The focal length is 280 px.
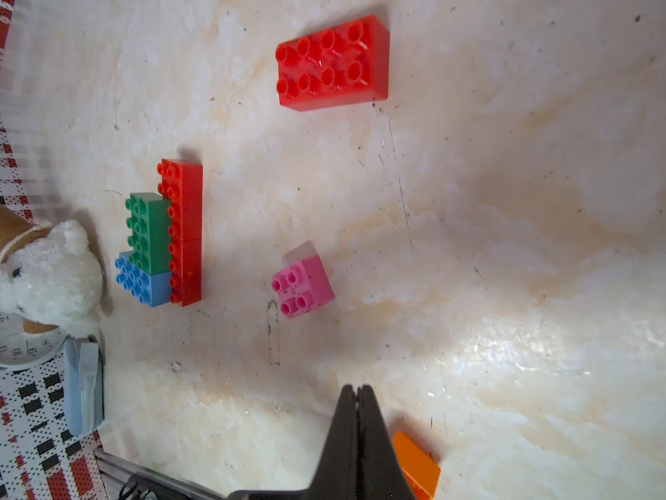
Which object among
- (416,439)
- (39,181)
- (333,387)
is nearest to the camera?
(416,439)

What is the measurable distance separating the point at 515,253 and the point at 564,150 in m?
0.047

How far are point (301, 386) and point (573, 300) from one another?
0.195 meters

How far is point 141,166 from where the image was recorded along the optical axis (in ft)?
1.054

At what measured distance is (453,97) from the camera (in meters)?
0.137

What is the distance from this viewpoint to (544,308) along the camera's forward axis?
0.426 feet

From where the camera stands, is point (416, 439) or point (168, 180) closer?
point (416, 439)

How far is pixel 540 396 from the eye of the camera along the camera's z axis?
5.40 inches

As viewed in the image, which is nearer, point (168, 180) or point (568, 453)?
point (568, 453)

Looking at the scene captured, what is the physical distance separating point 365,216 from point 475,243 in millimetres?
66

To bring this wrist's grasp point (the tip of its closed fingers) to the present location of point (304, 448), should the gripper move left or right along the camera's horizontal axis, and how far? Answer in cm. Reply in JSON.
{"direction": "left", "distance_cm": 3.0}

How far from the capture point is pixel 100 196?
396mm

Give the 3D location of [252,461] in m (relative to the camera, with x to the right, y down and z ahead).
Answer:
(-0.082, 0.203, 0.296)

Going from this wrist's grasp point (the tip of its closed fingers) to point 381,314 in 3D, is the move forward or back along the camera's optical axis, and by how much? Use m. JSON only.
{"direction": "forward", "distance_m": 0.086}

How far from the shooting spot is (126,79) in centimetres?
30.8

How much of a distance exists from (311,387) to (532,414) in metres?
0.151

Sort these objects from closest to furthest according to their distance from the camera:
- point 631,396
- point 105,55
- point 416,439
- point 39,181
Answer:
1. point 631,396
2. point 416,439
3. point 105,55
4. point 39,181

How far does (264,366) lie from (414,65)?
24.5cm

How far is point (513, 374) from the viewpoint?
14.2cm

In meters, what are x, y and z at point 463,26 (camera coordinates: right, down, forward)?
(0.063, -0.100, 0.129)

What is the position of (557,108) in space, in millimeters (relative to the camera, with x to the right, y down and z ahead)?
(97, -57, 115)

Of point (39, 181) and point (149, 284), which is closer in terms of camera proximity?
point (149, 284)

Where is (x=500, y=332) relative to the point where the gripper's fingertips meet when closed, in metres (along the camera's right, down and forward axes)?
(0.082, -0.009, 0.047)

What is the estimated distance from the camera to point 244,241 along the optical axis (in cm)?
24.5

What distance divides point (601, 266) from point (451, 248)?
63 millimetres

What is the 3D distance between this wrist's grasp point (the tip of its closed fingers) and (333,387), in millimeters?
130

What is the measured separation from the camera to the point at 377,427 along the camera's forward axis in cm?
7.8
